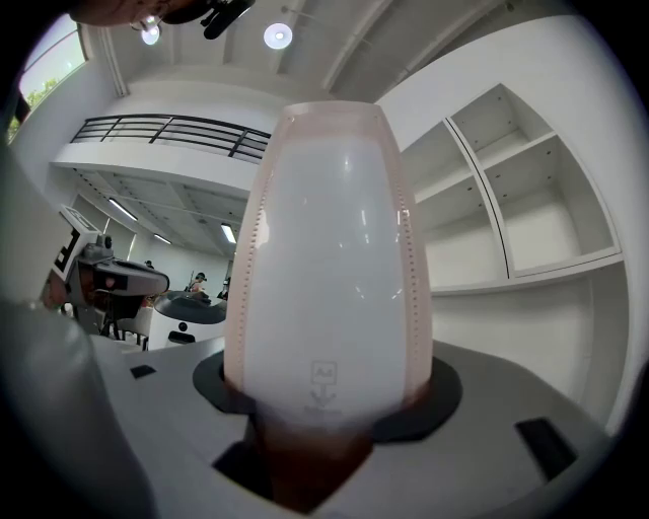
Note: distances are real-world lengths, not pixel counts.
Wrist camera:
How long would a straight line from the spot at (268, 262) to the spot at (337, 227) be?
3.5 cm.

Estimate the real-world distance between the spot at (303, 211) and the spot at (461, 215).
69.6 cm.

Please give distance of the spot at (220, 184) from the spot at (303, 277).
217.0 cm.

what depth is the spot at (379, 167) at
7.6 cm.

